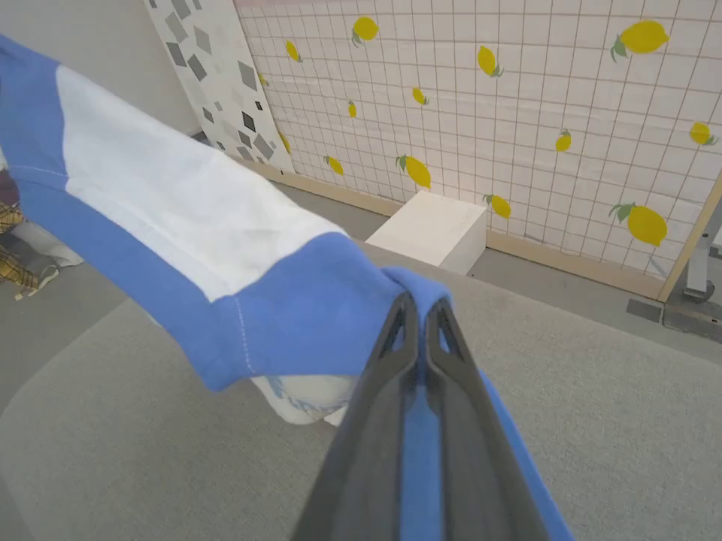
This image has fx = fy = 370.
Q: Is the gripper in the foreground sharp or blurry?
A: Somewhat blurry
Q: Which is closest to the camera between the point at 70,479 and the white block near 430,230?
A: the point at 70,479
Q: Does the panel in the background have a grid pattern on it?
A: Yes, it has a grid of thin lines.
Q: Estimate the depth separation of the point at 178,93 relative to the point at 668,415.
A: 164.2 cm
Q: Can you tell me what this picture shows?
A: A gripper holds a piece of blue and white fabric above a grey surface, with a white box and a lemon-patterned panel behind it.
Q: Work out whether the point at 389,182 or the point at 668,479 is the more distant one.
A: the point at 389,182
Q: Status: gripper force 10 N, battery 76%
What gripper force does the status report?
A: 10 N
